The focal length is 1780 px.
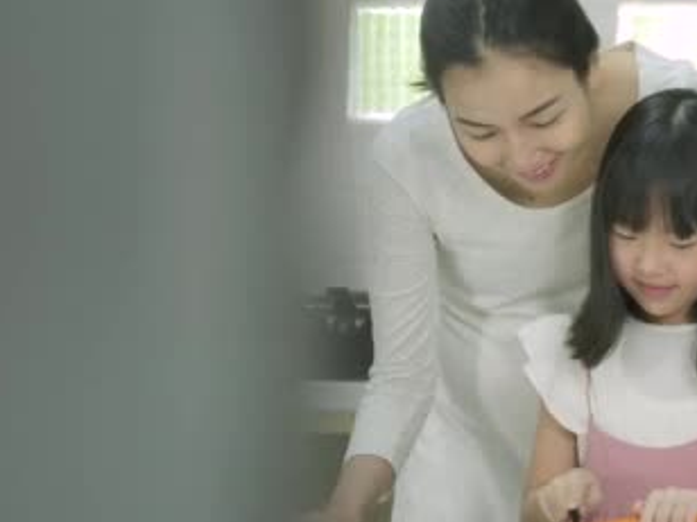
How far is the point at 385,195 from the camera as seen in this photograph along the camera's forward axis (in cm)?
173

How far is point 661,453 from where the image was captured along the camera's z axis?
181 centimetres

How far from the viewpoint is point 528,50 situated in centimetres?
151

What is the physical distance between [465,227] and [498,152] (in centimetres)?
21

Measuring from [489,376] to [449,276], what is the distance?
0.12m

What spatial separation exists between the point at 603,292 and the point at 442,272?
0.17m

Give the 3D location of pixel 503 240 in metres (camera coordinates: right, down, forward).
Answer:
(0.15, -0.02, 1.76)

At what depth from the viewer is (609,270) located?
1.77 meters

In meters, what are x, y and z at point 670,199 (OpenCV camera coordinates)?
(0.32, -0.06, 1.77)

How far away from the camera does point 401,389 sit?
67.9 inches

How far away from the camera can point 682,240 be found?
178 cm

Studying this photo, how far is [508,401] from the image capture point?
188cm

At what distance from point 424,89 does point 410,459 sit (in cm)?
44

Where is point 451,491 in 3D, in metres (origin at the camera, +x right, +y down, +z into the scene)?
(0.11, 0.25, 1.89)

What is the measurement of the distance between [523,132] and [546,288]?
0.35 meters

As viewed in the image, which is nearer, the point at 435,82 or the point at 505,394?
the point at 435,82

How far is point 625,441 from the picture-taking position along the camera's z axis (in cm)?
183

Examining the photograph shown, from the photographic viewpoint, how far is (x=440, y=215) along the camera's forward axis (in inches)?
68.7

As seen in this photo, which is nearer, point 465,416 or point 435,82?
point 435,82

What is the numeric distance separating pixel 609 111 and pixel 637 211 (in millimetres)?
142
